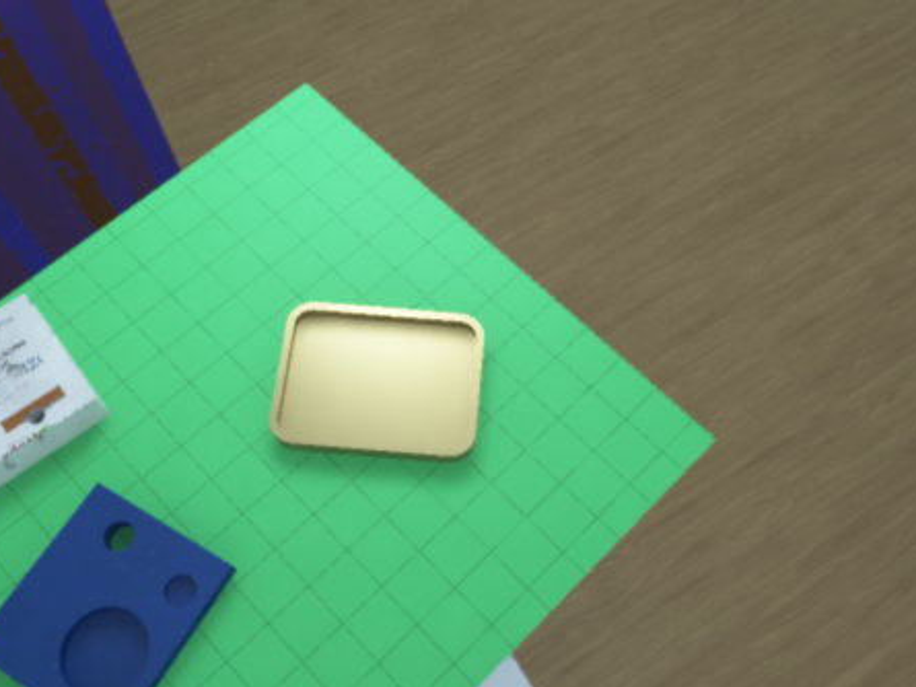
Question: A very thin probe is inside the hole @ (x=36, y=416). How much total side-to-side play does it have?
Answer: ~1 cm

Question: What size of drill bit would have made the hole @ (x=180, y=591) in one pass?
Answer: ~2 cm

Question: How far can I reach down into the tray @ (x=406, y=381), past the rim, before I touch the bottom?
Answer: ~1 cm

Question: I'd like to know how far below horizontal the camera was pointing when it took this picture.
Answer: ~64 degrees

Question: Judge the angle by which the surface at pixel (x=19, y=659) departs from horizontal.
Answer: ~0 degrees

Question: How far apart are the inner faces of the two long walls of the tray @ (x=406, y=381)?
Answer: ~8 cm

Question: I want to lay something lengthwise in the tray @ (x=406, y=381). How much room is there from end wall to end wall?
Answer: ~11 cm

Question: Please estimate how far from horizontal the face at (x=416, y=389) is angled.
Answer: ~0 degrees

